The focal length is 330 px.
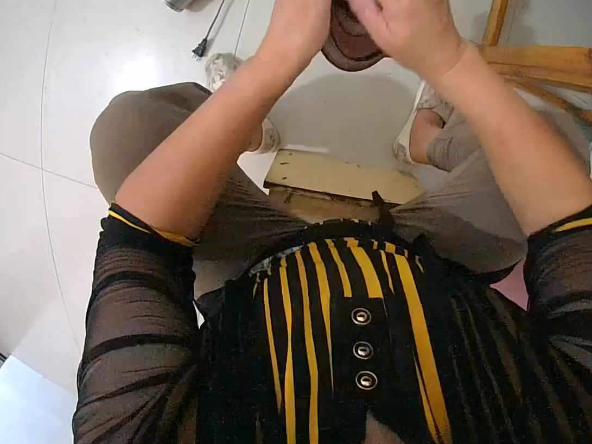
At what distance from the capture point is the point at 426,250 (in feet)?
1.321

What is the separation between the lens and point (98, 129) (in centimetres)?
30.9

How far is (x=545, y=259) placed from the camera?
23.8 centimetres

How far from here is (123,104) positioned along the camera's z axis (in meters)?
0.308

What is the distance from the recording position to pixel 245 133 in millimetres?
257

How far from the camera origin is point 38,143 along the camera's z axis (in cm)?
75.5

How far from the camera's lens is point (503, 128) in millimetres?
236

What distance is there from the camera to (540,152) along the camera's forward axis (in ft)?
0.738
